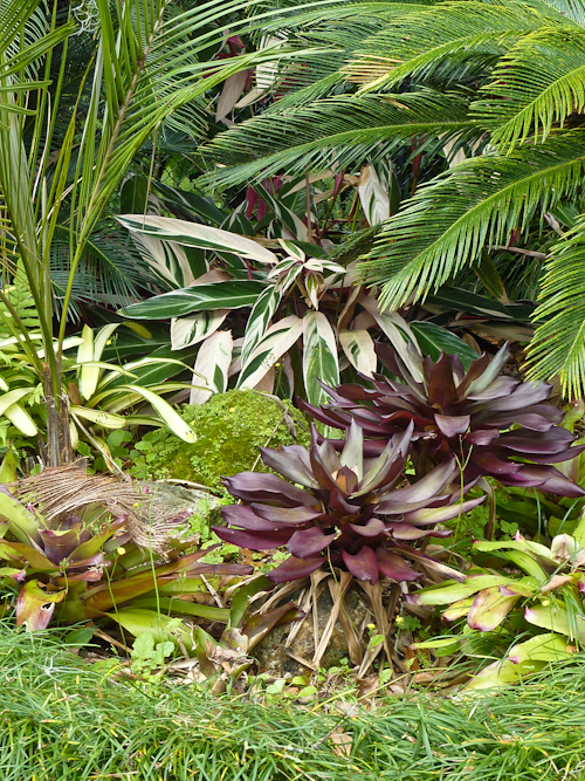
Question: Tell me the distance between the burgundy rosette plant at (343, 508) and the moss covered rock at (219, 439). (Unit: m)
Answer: Around 0.73 meters, point to point.

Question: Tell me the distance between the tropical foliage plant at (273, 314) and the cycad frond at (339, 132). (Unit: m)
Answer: Around 0.62 meters, point to point.

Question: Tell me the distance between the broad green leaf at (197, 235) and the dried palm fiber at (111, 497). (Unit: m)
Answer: Around 1.25 meters, point to point.

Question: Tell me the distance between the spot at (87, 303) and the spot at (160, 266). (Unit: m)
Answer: Around 0.25 meters, point to point.

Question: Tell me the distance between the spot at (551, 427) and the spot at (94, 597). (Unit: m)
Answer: Around 0.97 meters, point to point.

